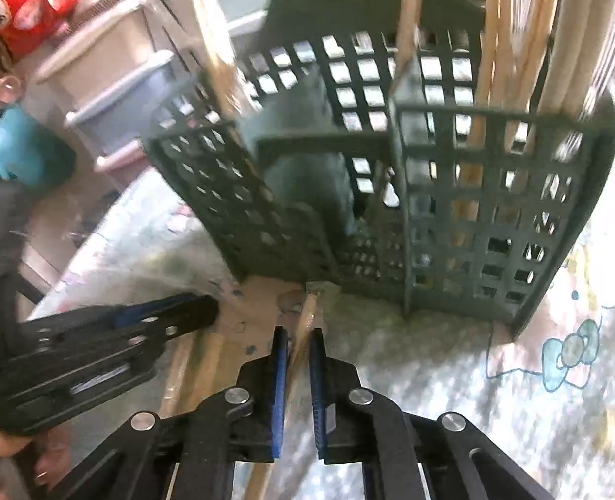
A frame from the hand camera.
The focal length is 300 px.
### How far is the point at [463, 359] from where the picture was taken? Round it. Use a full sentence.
The point at [463, 359] sits 12 centimeters from the camera.

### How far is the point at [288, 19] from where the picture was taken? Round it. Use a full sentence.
The estimated depth of the point at [288, 19] from the camera is 12 centimeters.

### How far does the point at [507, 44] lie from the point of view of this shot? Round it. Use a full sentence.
The point at [507, 44] has a depth from the camera of 7 centimeters.

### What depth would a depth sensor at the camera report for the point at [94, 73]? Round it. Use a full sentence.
The camera sees the point at [94, 73] at a depth of 48 centimeters.

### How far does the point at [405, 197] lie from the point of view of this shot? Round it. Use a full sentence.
In camera coordinates, the point at [405, 197] has a depth of 9 centimeters.

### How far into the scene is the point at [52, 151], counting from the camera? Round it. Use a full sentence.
Measured from the camera, the point at [52, 151] is 73 centimeters away.

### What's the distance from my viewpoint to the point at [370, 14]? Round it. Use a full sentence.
The point at [370, 14] is at a depth of 10 centimeters.

